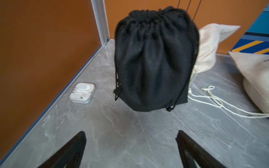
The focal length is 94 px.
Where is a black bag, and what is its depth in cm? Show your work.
Pixel: (154, 58)
Opposite edges: (114, 58), (196, 59)
Apparent span = √((196 − 114)² + (59 − 58)²) = 82 px
True span ≈ 11.1 cm
Depth = focal length × true span / apparent span = 94 × 11.1 / 82 = 12.7 cm
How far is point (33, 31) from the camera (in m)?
0.229
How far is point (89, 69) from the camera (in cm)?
35.3
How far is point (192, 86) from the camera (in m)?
0.300
